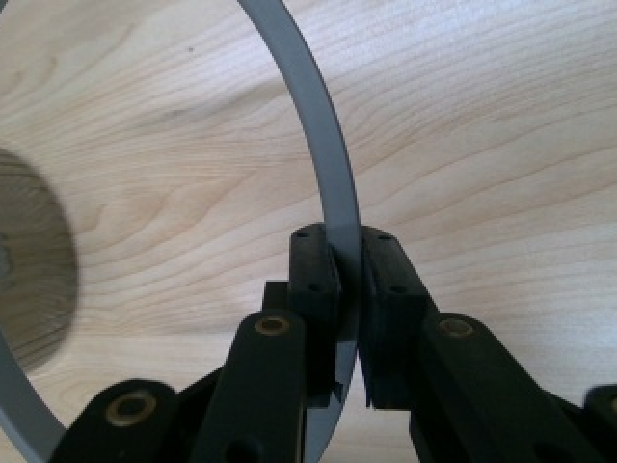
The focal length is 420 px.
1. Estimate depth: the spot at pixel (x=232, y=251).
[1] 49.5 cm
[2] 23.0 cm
[2]
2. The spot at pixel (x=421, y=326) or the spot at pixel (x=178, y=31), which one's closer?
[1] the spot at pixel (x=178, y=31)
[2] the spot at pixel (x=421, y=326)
[2]
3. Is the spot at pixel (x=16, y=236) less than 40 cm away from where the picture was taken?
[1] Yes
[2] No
[1]
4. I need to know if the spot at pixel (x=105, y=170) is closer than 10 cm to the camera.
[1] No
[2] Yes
[1]
